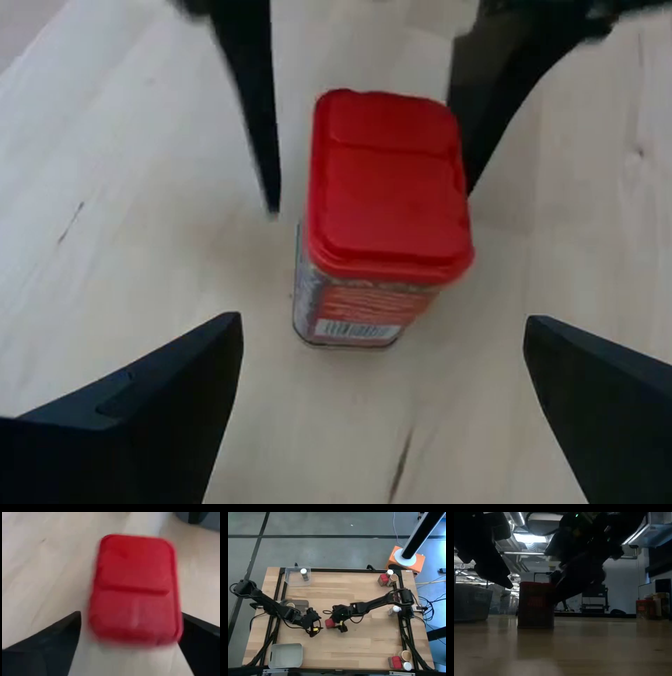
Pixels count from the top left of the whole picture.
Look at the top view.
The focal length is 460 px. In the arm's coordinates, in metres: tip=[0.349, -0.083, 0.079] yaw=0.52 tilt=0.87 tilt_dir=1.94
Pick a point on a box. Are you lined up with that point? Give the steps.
Box: at (381, 211)
Spot straight below the gripper: (322, 405)
Offset right in the image ≈ 0.004 m
Offset up in the image ≈ 0.037 m
Image right, in the arm's axes = (cos(yaw), sin(yaw)) = (cos(0.52), sin(0.52)) = (0.868, 0.497)
Image up, in the arm's axes = (-sin(yaw), cos(yaw)) = (-0.497, 0.868)
Move = offset right × image right + offset up × image up = 0.004 × (0.868, 0.497) + 0.037 × (-0.497, 0.868) = (-0.015, 0.034) m
Goal = tip + move = (0.349, -0.083) + (-0.015, 0.034) = (0.334, -0.049) m
Distance to move = √((-0.015)² + 0.034²) = 0.037 m
Lined up (within 0.02 m)? 0.037 ≥ 0.02, so no
